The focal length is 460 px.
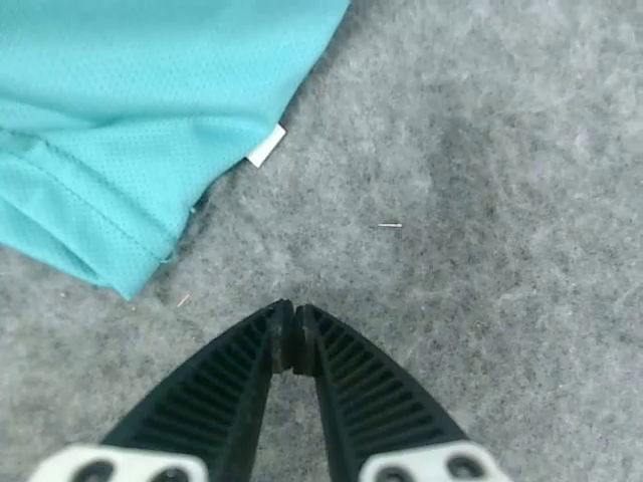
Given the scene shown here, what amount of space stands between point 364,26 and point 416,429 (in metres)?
0.116

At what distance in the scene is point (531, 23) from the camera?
0.154 metres

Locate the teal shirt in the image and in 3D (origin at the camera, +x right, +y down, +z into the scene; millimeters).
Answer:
(121, 131), at (-54, -29, 126)

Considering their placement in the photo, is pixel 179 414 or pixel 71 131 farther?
pixel 71 131

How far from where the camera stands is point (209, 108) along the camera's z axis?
13.0 centimetres

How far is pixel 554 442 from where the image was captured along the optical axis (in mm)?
153

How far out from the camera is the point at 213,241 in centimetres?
13.1

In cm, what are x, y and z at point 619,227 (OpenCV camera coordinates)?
(10.5, -0.3, 16.0)

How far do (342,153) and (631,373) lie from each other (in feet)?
0.419

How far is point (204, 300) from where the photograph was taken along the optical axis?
0.427 feet

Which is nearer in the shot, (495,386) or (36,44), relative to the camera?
(36,44)

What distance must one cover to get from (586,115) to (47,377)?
0.186 metres

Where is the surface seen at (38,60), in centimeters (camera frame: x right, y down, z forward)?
(-7.3, -4.6, 11.9)

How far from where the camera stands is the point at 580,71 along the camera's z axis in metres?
0.157

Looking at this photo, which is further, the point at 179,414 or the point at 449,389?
the point at 449,389

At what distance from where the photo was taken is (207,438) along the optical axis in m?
0.083

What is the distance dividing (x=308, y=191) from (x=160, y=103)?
0.158 feet

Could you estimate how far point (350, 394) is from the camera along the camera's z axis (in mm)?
95
